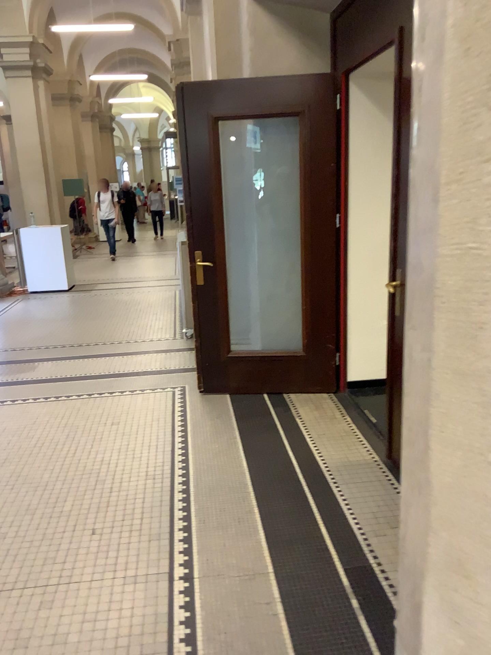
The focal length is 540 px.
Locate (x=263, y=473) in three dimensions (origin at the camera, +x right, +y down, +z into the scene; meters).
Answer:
(0.09, 0.80, 2.93)

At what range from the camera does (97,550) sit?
236cm

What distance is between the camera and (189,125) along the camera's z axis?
11.8ft

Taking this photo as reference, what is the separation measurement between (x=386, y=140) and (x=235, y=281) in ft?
4.70

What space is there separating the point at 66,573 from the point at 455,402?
202 cm

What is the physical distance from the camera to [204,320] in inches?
153

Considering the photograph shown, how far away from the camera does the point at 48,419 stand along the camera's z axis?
3.74 metres

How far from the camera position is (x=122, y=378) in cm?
448

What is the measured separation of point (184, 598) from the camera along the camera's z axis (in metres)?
2.06

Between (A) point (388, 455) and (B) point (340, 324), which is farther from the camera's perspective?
(B) point (340, 324)

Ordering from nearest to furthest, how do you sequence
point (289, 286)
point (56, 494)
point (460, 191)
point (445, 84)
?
point (460, 191), point (445, 84), point (56, 494), point (289, 286)

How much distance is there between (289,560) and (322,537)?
0.69ft

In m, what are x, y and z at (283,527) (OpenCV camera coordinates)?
(0.17, 0.92, 2.47)

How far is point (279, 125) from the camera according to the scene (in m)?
3.76

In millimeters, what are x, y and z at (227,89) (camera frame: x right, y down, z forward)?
(-124, -1551, 3562)

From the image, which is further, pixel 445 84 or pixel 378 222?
pixel 378 222

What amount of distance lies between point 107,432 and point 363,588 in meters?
1.99

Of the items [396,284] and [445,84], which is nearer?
[445,84]

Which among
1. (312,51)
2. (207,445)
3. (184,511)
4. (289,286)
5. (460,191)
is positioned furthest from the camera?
(289,286)

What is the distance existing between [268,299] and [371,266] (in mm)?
801

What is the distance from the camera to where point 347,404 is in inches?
153

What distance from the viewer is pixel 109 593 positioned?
6.91 feet

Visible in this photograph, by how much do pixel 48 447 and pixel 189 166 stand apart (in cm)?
203
